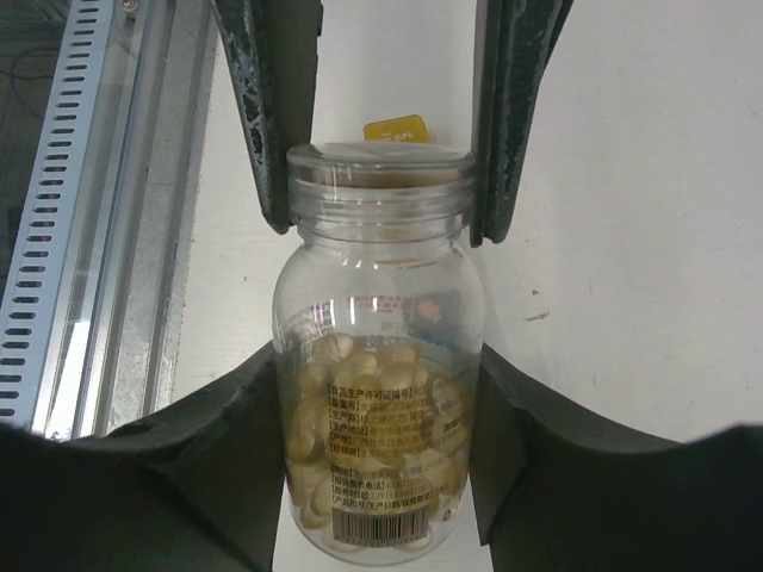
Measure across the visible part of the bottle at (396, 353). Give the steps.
True span: about 4.7 cm
Opposite edges: (277, 353), (478, 353)
Apparent span = 478 - 277 = 201 px
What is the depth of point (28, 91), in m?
0.79
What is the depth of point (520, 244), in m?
0.31
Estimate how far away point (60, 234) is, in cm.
32.8
